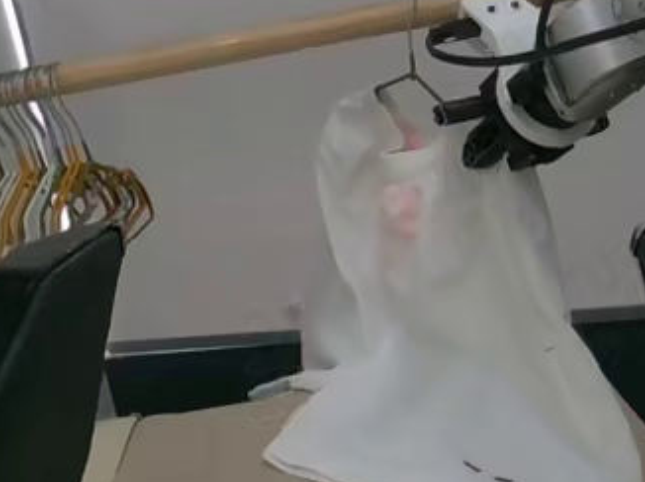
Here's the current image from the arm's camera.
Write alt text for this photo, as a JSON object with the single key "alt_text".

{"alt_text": "A robot arm beside a white garment draped from a hanger on a wooden rod, with more hangers to the left."}

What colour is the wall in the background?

The wall is a plain grey.

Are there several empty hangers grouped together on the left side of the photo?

Yes, there are.

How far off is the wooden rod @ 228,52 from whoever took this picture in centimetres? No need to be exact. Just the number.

65

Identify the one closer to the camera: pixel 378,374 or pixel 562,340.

pixel 562,340

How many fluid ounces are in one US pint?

16 US fluid ounces

